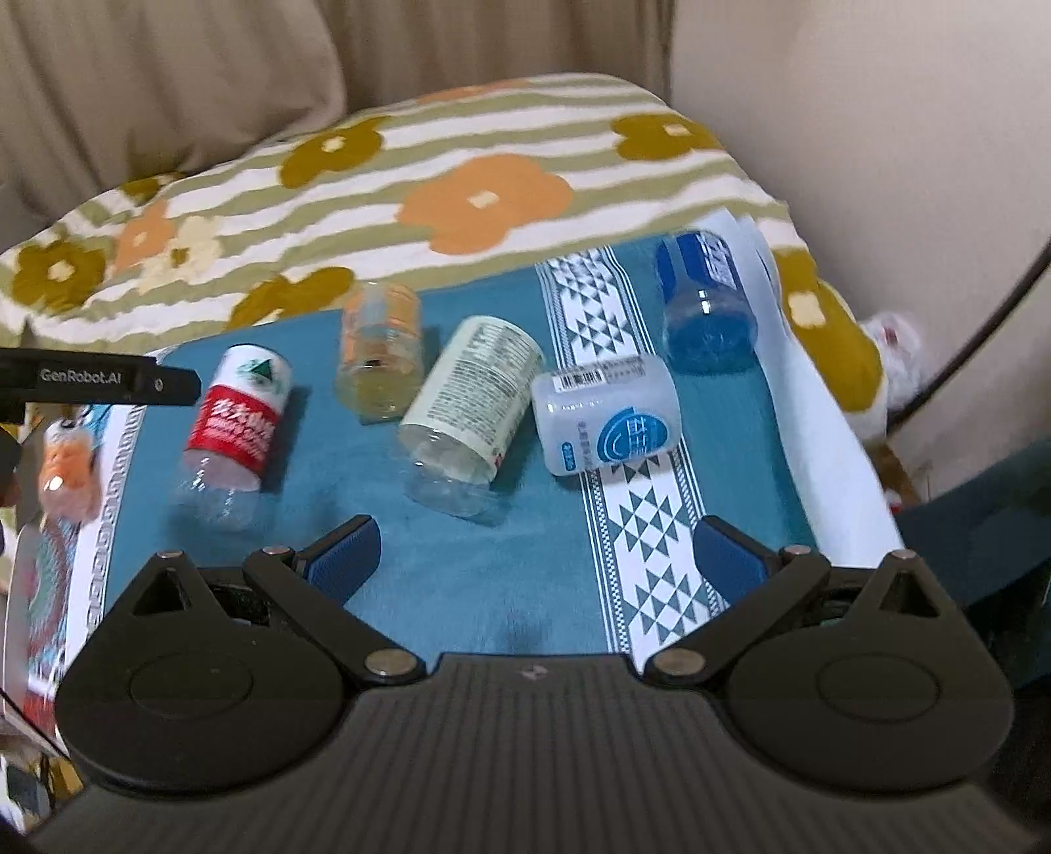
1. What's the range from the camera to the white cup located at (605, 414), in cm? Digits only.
24.6
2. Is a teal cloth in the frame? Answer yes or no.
Yes
